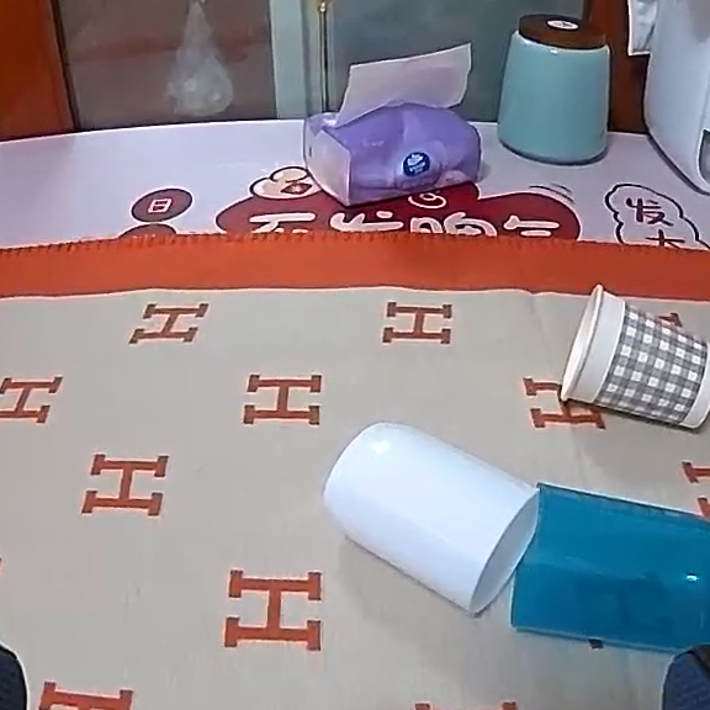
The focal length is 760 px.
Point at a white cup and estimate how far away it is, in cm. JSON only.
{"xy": [418, 513], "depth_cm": 33.8}
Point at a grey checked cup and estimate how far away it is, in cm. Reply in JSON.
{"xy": [642, 360], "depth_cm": 40.3}
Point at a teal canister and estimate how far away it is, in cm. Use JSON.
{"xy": [555, 89], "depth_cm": 64.4}
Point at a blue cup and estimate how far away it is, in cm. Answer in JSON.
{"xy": [623, 570], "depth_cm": 30.4}
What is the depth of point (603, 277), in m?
0.553
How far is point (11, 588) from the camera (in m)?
0.367
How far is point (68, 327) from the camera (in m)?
0.522
